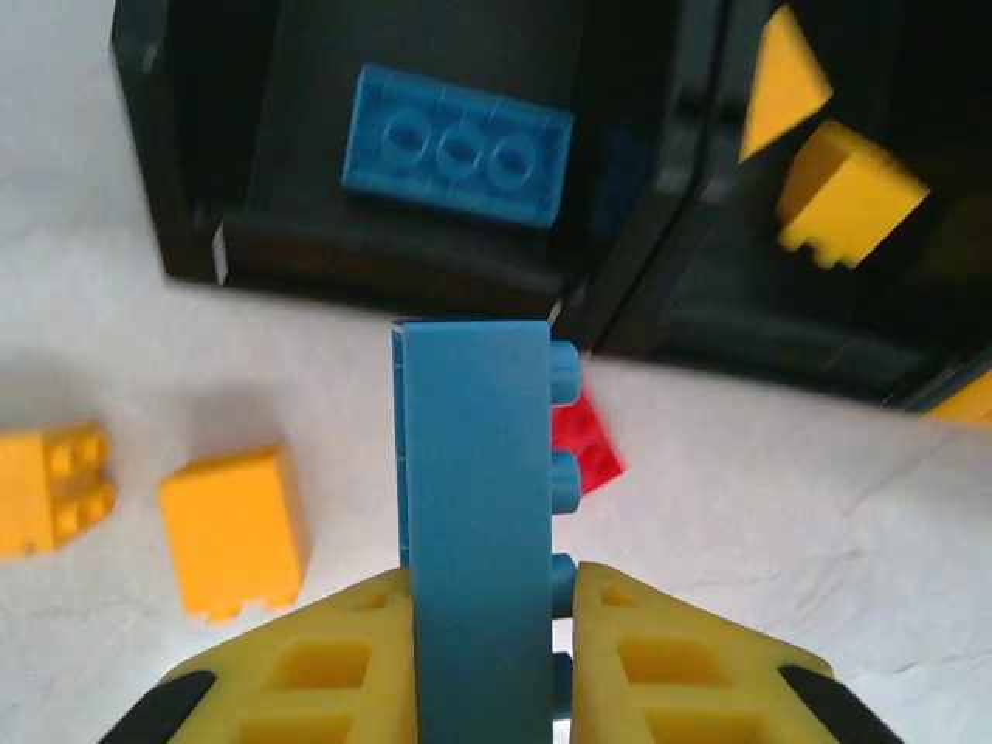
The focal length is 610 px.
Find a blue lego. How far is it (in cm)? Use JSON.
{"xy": [431, 143], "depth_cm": 17.7}
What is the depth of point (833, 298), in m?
0.229
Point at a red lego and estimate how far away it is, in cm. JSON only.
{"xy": [577, 427], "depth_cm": 19.4}
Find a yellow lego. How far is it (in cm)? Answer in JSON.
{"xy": [56, 495], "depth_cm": 15.8}
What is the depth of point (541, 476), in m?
0.078
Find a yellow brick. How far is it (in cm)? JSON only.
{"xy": [848, 194], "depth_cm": 20.0}
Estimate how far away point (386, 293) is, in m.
0.168
